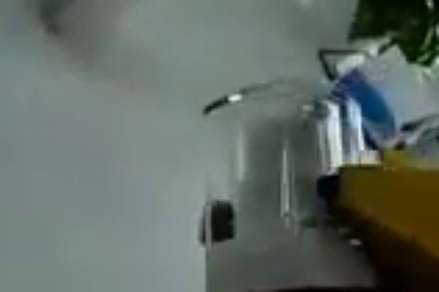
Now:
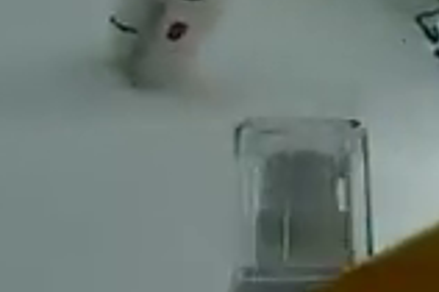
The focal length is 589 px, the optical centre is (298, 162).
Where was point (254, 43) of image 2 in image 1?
[169, 24]
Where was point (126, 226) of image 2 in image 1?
[4, 167]
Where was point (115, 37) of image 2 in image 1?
out of view
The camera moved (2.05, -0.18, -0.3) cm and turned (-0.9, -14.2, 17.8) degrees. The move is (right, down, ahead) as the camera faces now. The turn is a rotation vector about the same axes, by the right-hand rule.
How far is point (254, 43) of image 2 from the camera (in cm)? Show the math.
Same point in image 1: (169, 24)
Lens distortion: too large to triangulate
Depth ≈ 61.2 cm
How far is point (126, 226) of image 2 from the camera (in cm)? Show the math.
Same point in image 1: (4, 167)
Lens distortion: too large to triangulate
Depth ≈ 31.2 cm
